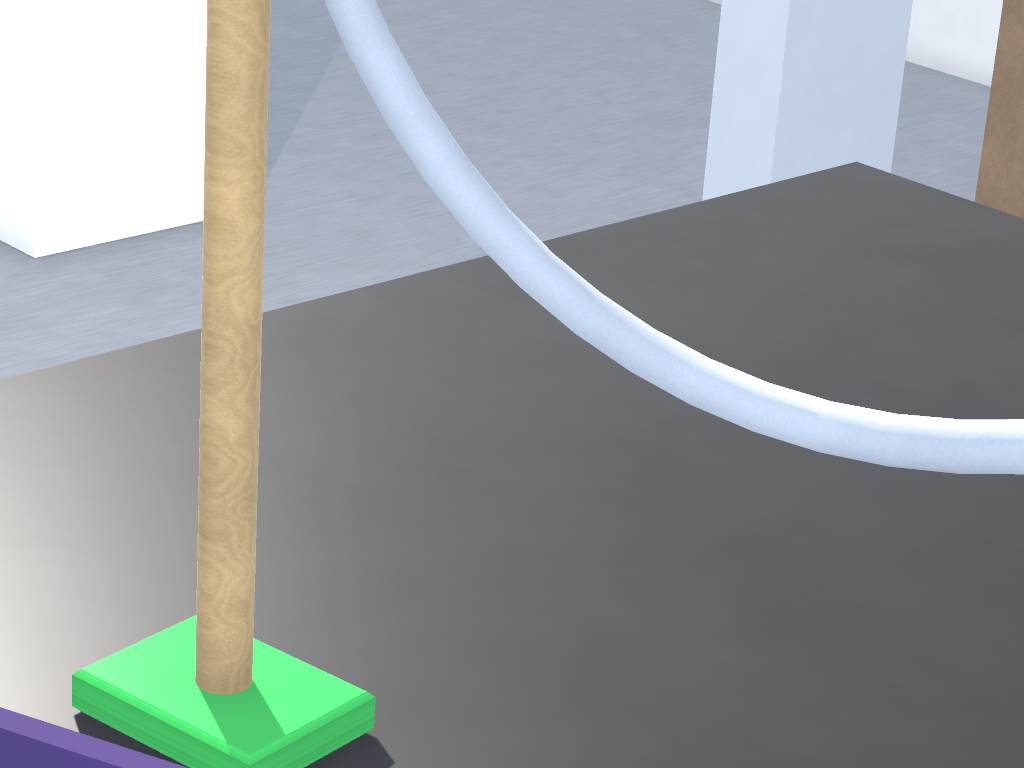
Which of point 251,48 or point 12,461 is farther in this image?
point 12,461

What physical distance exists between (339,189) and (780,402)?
279.3 cm

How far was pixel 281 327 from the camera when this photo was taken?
107.9cm

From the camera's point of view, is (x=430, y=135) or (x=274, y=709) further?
(x=274, y=709)

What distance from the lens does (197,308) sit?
9.603 ft

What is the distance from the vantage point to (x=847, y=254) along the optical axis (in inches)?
47.84

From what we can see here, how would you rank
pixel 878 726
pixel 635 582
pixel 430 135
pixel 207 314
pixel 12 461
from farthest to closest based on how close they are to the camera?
pixel 12 461 → pixel 635 582 → pixel 878 726 → pixel 207 314 → pixel 430 135

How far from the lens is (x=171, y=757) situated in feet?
2.452

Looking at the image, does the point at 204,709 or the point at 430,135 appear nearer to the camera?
the point at 430,135

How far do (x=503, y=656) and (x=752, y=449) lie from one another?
0.674 feet

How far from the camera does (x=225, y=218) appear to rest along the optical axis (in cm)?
69.9

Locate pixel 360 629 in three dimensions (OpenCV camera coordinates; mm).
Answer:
(-51, 82, 833)

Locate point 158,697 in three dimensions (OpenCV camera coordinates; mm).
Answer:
(-107, 95, 754)

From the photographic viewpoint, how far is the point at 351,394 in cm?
101.6

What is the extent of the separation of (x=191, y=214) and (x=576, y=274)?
8.494ft

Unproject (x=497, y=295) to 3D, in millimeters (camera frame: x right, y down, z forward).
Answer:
(-7, -40, 1132)

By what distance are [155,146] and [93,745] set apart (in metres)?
2.632

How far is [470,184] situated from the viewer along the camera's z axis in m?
0.646

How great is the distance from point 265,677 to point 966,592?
266mm

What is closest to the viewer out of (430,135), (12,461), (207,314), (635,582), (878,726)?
(430,135)

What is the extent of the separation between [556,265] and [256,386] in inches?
4.96

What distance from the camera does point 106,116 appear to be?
3042 mm

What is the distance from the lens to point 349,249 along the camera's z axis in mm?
3148
